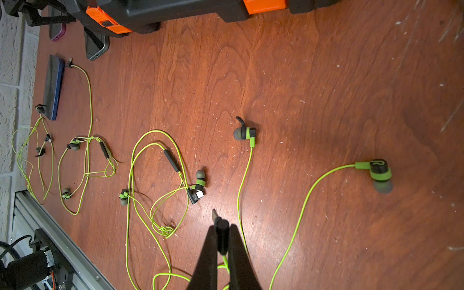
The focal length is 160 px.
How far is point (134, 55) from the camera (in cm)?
27.4
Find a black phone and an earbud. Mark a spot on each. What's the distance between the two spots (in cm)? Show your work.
Black phone: at (97, 40), depth ≈ 31.4 cm
Earbud: at (243, 133), depth ≈ 17.3 cm
Difference in the image plane ≈ 31.7 cm
Depth difference = 31.4 - 17.3 = 14.1 cm
Total distance = sqrt(difference in the image plane^2 + depth difference^2) = sqrt(31.7^2 + 14.1^2) = 34.7 cm
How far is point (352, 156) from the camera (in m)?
0.141
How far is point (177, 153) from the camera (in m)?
0.231
